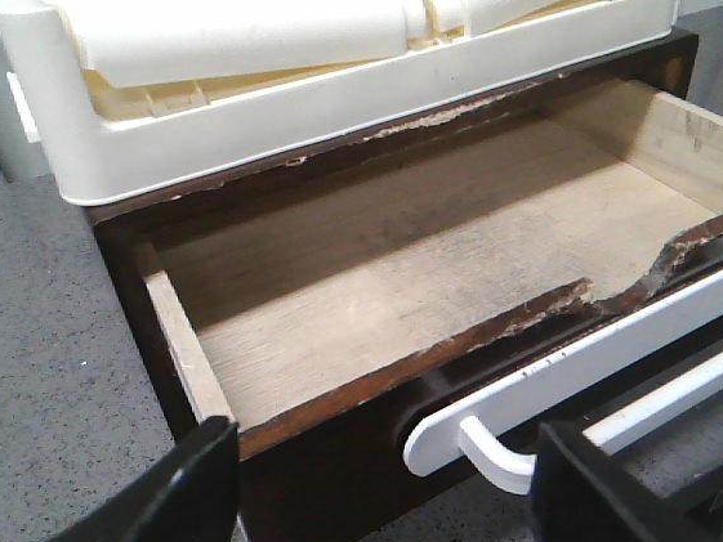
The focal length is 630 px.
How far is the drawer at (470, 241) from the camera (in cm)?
33.9
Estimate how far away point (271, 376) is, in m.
0.29
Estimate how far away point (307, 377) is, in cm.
28.7
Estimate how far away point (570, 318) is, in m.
0.22
